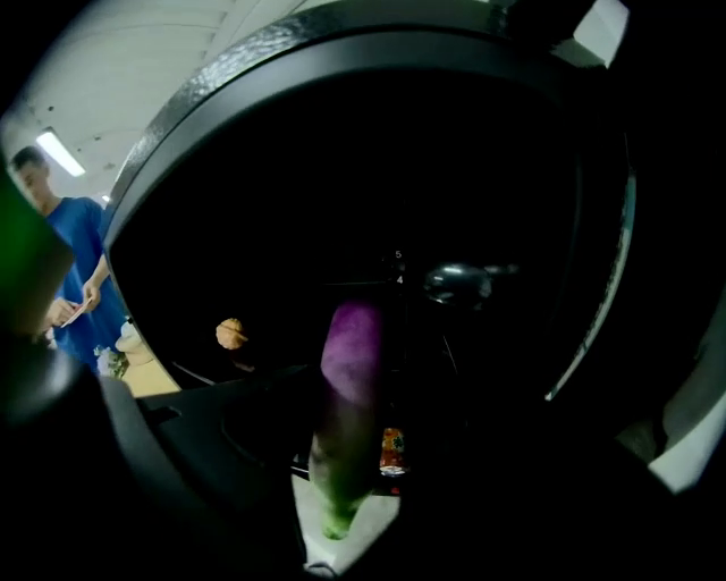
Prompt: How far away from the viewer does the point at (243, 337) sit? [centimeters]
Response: 14.8 centimeters

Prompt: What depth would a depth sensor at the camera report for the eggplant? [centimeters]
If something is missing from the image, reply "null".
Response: 10.4 centimeters

